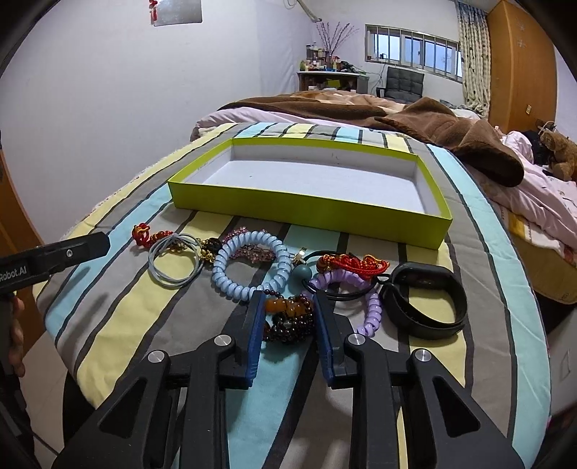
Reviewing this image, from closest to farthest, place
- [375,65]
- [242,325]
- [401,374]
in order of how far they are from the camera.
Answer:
[401,374] < [242,325] < [375,65]

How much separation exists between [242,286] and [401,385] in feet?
0.360

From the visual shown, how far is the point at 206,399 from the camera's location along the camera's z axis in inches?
1.90

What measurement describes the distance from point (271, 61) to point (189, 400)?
7.813ft

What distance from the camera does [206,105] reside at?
1.299 meters

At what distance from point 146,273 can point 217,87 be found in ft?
5.558

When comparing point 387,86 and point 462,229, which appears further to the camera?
point 387,86

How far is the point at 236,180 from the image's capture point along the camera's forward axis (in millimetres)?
265

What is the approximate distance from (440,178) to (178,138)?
149.1 cm

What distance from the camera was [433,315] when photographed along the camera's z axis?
12.2 cm

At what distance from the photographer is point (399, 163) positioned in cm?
25.8

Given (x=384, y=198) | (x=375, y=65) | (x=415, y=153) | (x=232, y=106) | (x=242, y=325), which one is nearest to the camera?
(x=242, y=325)

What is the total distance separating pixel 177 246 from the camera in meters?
0.182

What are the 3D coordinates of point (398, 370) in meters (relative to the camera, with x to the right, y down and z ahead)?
(0.039, 0.045, 0.062)

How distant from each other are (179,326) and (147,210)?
0.178m

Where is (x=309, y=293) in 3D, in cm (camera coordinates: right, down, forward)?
(1.4, 3.3, 13.9)

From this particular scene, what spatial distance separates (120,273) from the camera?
16.0 cm

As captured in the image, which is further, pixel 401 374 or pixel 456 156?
pixel 456 156

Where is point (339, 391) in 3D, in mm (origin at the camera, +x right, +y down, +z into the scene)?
(27, 77, 94)

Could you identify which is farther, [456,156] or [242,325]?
[456,156]

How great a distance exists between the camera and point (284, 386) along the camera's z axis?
0.098m

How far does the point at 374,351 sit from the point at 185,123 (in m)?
1.602

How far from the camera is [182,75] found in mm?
1019
